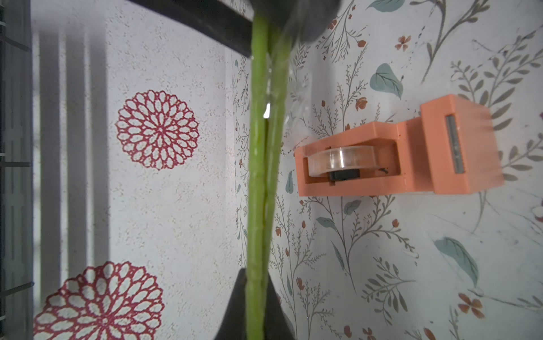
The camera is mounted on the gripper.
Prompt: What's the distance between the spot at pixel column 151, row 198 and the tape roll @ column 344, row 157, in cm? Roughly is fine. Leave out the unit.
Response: 40

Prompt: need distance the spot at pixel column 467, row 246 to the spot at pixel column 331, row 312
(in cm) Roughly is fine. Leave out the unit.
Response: 16

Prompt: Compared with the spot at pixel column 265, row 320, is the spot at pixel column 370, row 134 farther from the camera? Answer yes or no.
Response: Yes.

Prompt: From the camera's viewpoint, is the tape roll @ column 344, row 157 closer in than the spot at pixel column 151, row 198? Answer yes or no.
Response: Yes.

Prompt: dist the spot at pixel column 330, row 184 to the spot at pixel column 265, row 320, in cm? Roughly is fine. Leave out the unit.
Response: 11

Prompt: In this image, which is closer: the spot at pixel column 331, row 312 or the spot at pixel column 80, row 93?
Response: spot at pixel column 331, row 312

